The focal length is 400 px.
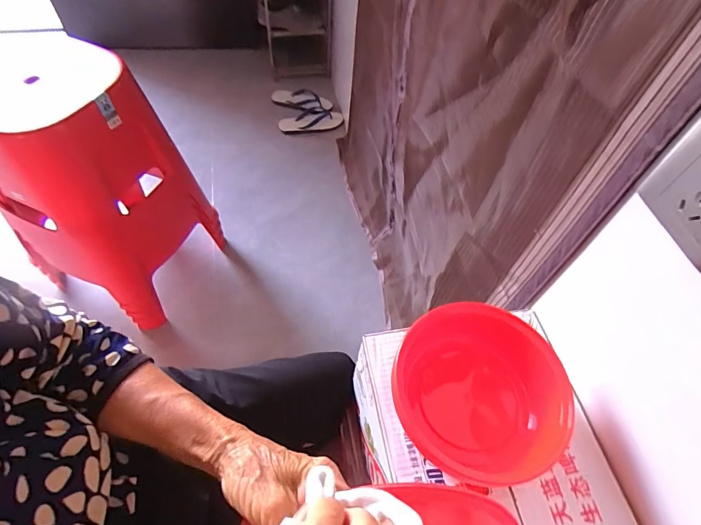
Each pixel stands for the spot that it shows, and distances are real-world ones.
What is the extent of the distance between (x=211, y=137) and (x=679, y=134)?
152.7 cm

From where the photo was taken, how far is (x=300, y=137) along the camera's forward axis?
1600mm

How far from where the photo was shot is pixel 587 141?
0.39 meters

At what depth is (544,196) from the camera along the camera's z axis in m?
0.47

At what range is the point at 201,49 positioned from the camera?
6.019 feet

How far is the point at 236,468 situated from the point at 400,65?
780 millimetres

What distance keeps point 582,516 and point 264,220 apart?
3.758 feet

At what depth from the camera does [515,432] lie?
41.3 centimetres

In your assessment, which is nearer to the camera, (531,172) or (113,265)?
(531,172)

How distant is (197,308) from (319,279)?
36.0cm

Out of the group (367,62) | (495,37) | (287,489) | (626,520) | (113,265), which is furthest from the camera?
(367,62)

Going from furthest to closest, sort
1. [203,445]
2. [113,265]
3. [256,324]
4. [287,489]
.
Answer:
1. [256,324]
2. [113,265]
3. [203,445]
4. [287,489]

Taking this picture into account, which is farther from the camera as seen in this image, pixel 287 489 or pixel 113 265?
pixel 113 265

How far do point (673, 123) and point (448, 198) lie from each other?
46.2 centimetres

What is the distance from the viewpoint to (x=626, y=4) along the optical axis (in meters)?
0.33

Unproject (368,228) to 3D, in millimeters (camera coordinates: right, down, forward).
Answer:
(58, -109, 1292)

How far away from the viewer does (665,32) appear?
301mm

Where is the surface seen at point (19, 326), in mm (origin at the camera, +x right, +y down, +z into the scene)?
(-228, 44, 279)

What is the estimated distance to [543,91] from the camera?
445 millimetres

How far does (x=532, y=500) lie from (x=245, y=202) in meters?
1.19

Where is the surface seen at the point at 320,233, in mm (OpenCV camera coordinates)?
(-99, -95, 1337)

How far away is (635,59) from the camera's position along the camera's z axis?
0.32 metres

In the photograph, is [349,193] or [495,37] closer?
[495,37]
